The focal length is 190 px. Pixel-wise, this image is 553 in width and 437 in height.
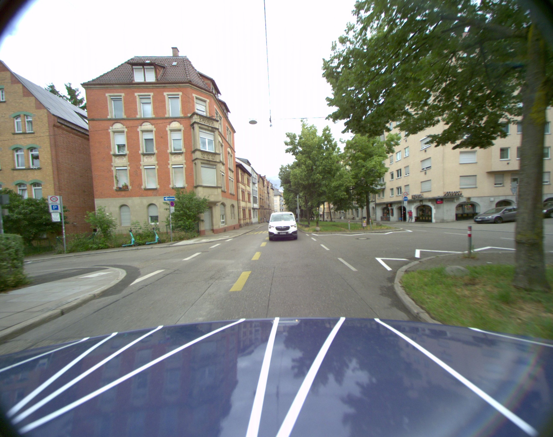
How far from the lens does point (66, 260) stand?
11554mm

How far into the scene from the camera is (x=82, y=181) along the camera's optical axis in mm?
19589

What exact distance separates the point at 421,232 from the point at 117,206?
77.7ft

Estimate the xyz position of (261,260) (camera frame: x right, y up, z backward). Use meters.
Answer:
(-0.62, -1.52, -7.37)

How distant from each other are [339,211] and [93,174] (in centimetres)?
6423

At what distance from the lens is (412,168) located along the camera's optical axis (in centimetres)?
2763

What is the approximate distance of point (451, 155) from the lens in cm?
2176

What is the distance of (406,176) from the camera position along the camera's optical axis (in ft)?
95.0

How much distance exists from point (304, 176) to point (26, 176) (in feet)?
81.1

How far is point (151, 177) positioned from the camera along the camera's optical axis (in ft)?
58.5

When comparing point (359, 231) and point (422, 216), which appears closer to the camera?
point (359, 231)

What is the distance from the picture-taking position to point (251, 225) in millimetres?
37723

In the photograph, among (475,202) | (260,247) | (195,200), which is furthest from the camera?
(475,202)

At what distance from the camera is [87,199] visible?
2009 cm

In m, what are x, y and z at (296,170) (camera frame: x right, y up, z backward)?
(1.56, 4.19, -16.23)

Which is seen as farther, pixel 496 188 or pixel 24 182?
pixel 496 188

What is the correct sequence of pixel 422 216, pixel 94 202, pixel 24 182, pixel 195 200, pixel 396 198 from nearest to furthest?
pixel 195 200, pixel 24 182, pixel 94 202, pixel 422 216, pixel 396 198

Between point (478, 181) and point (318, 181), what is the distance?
19.3 meters

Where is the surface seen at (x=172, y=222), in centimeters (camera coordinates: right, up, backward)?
(-869, -12, -1606)

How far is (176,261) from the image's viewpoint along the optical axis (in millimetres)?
8346

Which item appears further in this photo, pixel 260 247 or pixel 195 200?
pixel 195 200

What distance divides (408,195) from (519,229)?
27.2 meters

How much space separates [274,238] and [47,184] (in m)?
21.7
